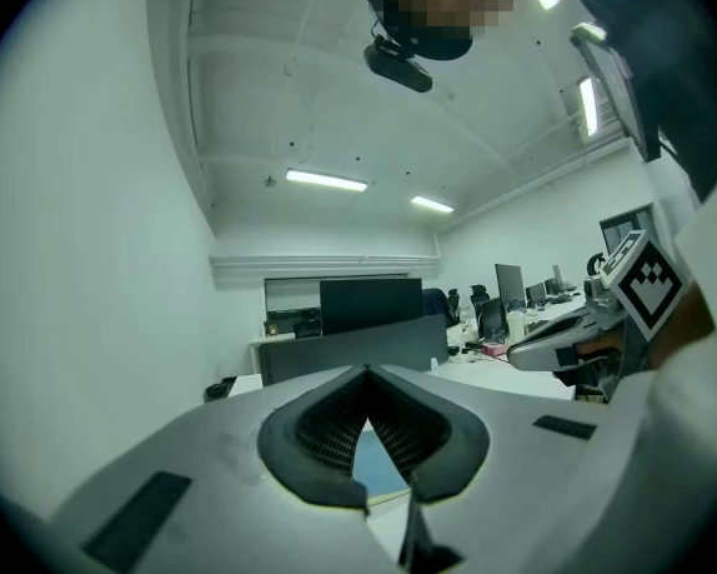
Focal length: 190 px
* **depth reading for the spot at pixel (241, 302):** 2.95 m
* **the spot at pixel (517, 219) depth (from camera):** 3.04 m
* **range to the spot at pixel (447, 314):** 1.84 m
